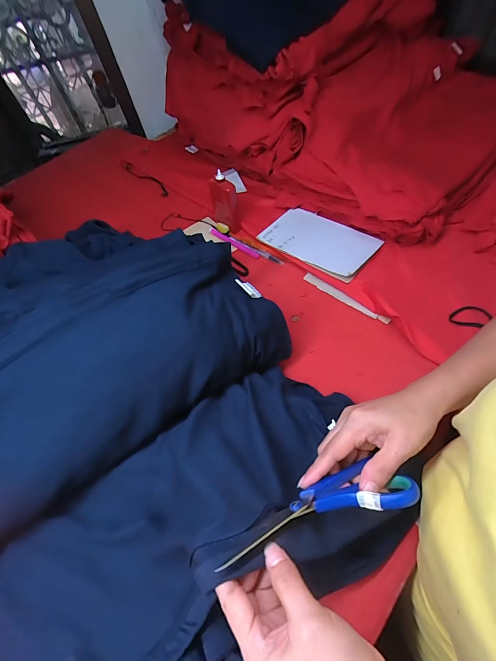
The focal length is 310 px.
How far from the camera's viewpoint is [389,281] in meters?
0.52

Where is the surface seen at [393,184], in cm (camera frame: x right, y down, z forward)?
(25.1, -25.2, 53.9)

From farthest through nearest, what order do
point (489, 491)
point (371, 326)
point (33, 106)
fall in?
point (33, 106) → point (371, 326) → point (489, 491)

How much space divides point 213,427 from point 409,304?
351 mm

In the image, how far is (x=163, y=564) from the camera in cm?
32.4

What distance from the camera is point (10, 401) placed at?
0.32m

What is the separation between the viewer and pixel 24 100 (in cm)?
112.1

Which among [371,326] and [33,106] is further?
[33,106]

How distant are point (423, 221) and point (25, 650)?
74.9 cm

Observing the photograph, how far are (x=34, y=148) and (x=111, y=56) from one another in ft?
1.37

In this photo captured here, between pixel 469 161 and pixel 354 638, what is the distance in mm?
761

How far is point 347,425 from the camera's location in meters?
0.29

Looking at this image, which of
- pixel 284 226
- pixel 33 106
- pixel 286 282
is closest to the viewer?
pixel 286 282

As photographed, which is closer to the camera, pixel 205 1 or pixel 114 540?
pixel 114 540

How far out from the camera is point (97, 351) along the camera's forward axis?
33.4 centimetres

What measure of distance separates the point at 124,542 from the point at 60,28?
1341 mm

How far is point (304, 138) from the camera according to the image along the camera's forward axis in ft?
2.14

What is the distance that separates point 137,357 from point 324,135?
61.1cm

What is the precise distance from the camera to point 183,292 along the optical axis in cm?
37.1

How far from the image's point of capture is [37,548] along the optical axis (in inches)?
14.25

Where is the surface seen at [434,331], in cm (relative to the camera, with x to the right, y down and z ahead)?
(27.4, 0.2, 45.8)

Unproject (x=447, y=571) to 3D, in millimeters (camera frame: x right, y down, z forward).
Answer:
(158, 190, 247)

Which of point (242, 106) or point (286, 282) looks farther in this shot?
point (242, 106)
